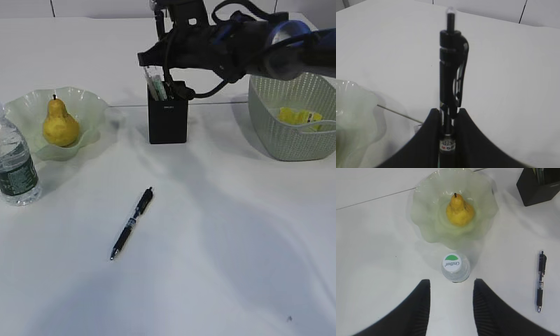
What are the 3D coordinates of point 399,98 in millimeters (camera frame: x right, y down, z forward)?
(-107, 46, 373)

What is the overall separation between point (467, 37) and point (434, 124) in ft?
1.74

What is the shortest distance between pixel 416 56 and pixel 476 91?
0.672ft

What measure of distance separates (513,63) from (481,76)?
0.12 m

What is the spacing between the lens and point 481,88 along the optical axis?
40.4 cm

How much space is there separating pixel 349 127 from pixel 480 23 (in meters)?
0.57

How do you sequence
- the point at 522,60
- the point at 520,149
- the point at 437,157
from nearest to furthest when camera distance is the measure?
the point at 437,157 < the point at 520,149 < the point at 522,60

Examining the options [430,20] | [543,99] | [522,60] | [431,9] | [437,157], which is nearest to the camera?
[437,157]

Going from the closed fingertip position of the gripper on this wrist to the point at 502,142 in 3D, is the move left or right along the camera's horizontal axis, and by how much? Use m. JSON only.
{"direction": "right", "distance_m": 0.094}

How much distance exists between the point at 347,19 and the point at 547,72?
2.324 feet

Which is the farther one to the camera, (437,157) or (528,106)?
(528,106)

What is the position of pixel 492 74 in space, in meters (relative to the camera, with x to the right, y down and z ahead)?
(0.114, -0.009, 0.447)

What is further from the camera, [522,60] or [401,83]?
[522,60]

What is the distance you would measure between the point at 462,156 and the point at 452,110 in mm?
28

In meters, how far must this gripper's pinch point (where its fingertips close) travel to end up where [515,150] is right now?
0.23

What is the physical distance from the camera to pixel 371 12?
71.9cm

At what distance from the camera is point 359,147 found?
28.4cm

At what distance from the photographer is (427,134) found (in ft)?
0.27

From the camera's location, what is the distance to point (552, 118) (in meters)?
0.35

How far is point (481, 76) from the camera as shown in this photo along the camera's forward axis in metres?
0.44

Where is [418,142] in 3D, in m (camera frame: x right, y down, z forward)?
(-0.013, 0.029, 0.077)

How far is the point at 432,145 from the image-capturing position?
76 millimetres

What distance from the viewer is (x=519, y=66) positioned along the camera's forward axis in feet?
1.56

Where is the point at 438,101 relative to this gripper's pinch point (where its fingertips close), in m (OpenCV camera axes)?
(-0.022, 0.026, 0.250)

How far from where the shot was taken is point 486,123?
33.2 cm

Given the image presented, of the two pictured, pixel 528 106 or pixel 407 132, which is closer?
pixel 407 132

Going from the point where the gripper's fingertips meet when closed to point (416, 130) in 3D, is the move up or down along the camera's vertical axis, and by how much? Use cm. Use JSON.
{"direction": "down", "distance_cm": 7.2}
